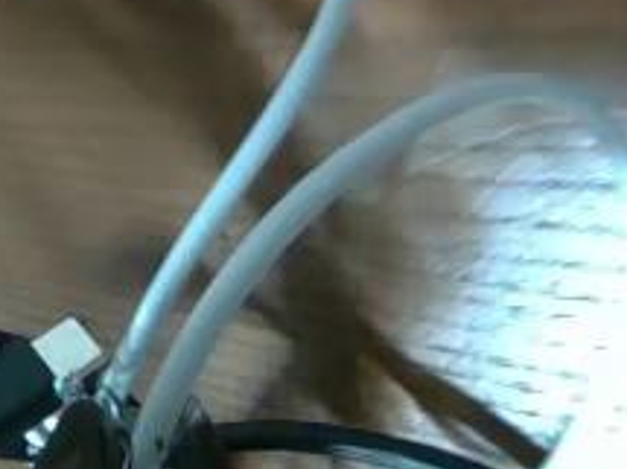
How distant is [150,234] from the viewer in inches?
6.73

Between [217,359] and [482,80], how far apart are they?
74 mm

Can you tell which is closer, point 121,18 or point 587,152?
point 587,152

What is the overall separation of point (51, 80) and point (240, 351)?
0.060 meters

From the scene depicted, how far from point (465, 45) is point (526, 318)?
3.9cm

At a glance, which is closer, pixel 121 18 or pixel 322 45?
pixel 322 45

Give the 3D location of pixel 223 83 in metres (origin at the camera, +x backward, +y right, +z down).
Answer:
(-0.150, -0.015, -0.024)

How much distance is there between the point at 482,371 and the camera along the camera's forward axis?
0.478 ft

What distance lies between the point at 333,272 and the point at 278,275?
1.0 centimetres

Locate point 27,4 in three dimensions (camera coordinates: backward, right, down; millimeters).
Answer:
(-166, -52, -43)

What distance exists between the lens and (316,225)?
0.151 metres

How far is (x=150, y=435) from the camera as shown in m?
0.087

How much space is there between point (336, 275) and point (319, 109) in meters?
0.027

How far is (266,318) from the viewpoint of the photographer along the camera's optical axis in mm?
163

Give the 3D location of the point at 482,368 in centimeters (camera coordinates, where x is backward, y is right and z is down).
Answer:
(-14.5, 2.3, 1.9)

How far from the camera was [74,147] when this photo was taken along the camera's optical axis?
0.568 feet

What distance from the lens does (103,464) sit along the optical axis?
80 millimetres

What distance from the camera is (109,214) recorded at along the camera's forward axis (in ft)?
0.573

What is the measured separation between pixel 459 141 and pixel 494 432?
0.044 metres

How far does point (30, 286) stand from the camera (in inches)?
7.67
